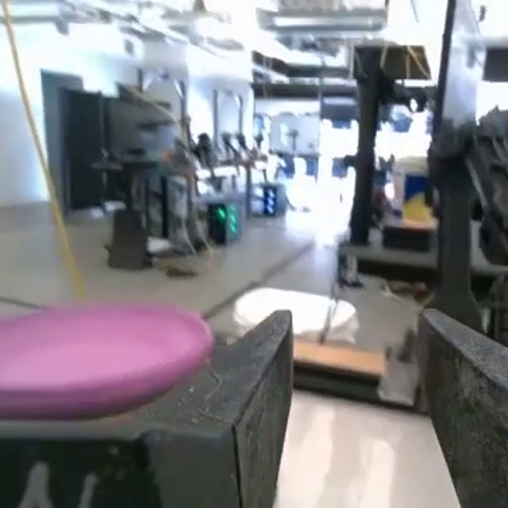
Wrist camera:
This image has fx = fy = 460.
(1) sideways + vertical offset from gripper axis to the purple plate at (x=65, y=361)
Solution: 214mm left, 150mm down.
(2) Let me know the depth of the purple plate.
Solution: 369mm.
